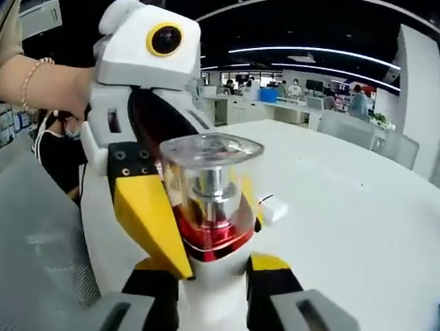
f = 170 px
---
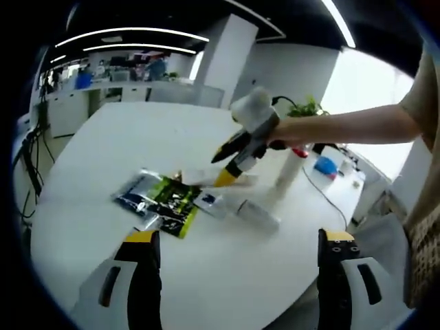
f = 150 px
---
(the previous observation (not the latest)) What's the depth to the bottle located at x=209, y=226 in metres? 0.073
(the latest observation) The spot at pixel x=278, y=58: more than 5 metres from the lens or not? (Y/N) N
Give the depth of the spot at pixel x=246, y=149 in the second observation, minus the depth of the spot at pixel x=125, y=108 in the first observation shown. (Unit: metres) 0.167
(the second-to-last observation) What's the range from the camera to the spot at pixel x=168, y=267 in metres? 0.066
